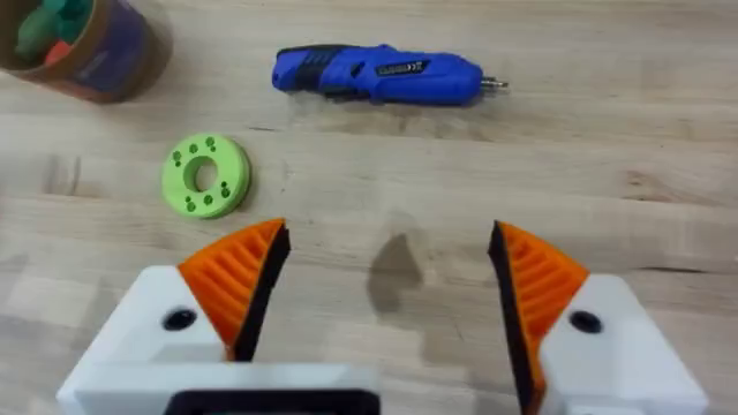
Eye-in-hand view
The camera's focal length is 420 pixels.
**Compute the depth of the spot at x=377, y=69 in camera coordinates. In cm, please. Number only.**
39.2

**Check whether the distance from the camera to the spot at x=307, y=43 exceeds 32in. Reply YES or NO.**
NO

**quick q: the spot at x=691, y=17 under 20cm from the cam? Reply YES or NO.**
NO

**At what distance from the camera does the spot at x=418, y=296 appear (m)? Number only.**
0.394

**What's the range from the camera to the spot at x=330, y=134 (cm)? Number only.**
43.5

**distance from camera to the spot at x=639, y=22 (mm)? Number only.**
401

